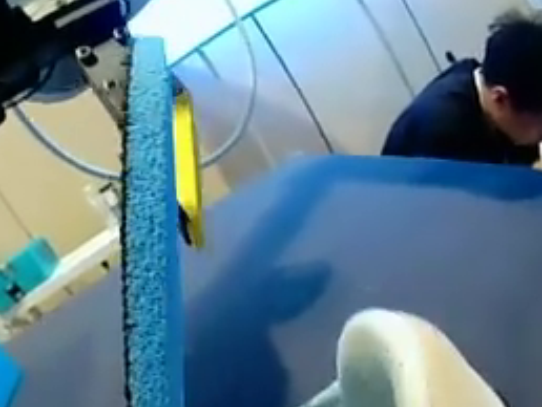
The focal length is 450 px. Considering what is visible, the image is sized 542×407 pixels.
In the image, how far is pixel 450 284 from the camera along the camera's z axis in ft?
0.981

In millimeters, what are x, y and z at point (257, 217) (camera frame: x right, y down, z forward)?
(-21, 21, 685)

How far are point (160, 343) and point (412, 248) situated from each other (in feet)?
1.104

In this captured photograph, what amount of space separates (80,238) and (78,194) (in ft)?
0.755

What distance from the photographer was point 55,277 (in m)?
1.580

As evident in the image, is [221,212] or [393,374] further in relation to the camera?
[221,212]

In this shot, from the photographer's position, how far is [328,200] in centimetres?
59.8

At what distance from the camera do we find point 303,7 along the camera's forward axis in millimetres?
2037

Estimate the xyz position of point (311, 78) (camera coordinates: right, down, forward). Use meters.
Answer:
(0.215, -0.607, 2.101)

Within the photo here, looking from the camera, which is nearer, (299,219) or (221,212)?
(299,219)

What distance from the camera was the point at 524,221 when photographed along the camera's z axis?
0.323 metres

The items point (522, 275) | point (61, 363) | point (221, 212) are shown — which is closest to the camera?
point (522, 275)

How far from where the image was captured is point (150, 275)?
0.070 metres

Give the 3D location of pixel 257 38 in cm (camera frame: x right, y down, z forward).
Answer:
(-3.2, -79.0, 202.9)

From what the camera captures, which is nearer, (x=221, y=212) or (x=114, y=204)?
(x=221, y=212)

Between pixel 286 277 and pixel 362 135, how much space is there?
1.858 m

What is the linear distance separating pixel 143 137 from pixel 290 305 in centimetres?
32.5

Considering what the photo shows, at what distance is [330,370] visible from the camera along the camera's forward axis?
0.902 feet

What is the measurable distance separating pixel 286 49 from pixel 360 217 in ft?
5.709

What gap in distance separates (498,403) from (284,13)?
7.105 feet

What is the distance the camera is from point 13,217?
80.30 inches

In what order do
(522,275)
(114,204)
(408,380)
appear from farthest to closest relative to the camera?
1. (114,204)
2. (522,275)
3. (408,380)

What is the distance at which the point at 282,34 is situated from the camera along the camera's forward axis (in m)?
2.042
